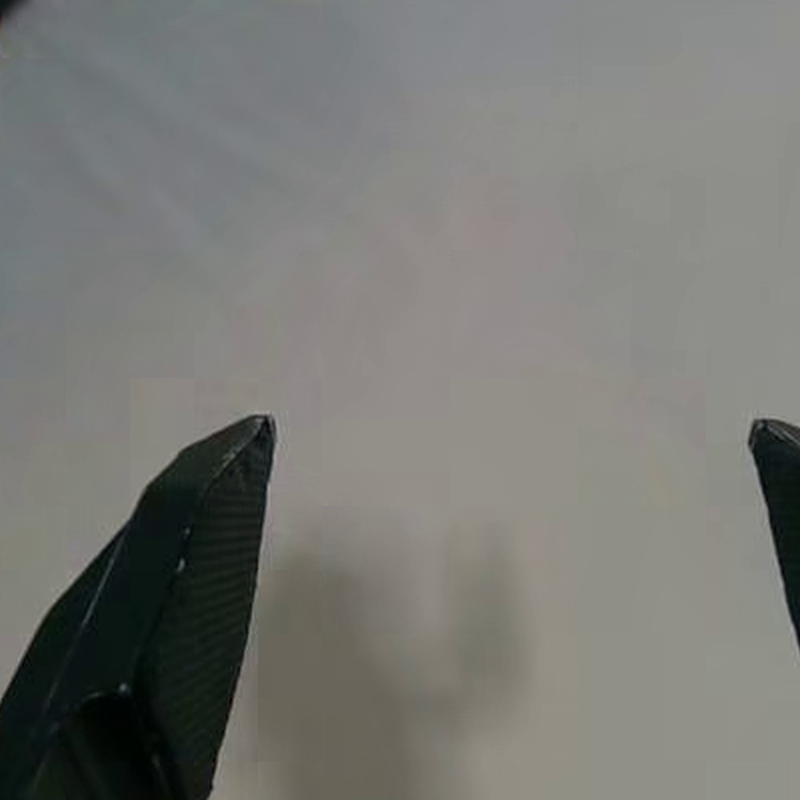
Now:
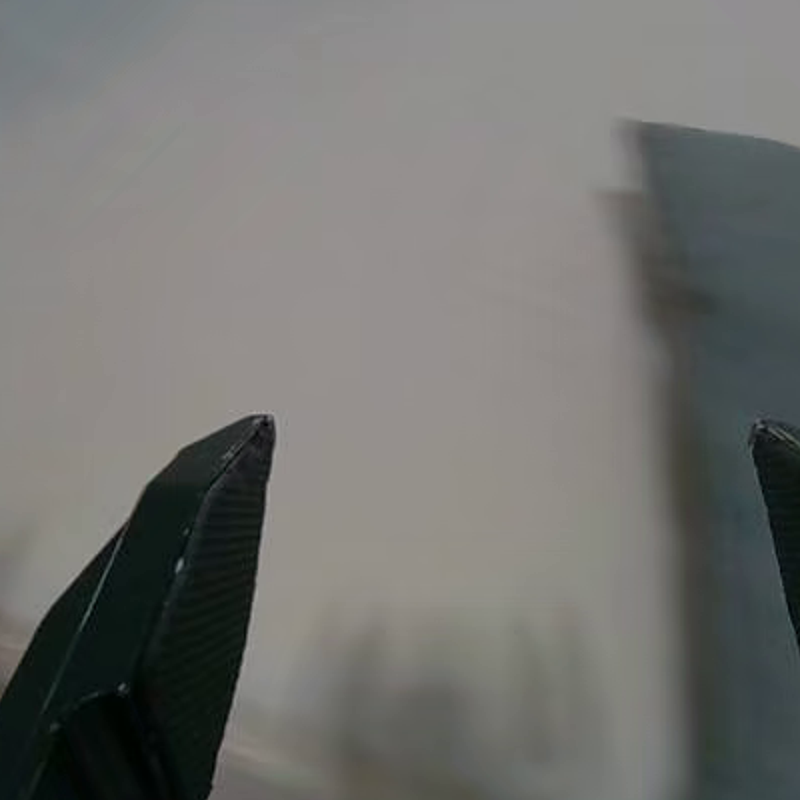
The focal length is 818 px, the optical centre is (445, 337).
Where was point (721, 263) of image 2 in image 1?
out of view
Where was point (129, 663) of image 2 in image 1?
on the gripper
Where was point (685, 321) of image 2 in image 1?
out of view
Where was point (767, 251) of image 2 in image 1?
out of view
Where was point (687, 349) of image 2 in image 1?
out of view
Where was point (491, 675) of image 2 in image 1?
out of view
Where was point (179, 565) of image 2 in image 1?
on the gripper
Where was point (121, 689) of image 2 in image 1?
on the gripper
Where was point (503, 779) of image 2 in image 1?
out of view
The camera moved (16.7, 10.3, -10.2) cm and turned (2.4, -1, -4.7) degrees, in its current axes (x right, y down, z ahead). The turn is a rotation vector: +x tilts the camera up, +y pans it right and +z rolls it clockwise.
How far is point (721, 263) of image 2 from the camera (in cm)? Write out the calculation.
Match in image 1: out of view, so can't triangulate
Depth ≈ 37.4 cm
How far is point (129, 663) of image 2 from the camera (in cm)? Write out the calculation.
Match in image 1: it moves with the camera, so can't triangulate
Depth ≈ 6.8 cm
